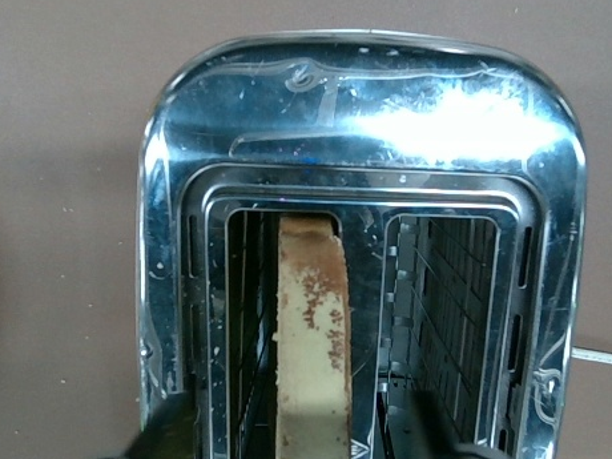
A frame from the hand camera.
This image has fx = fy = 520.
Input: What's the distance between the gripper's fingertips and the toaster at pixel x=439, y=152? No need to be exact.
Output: ~9 cm
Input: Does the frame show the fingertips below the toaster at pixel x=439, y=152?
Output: yes
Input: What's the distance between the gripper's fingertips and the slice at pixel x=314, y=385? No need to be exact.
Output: ~4 cm
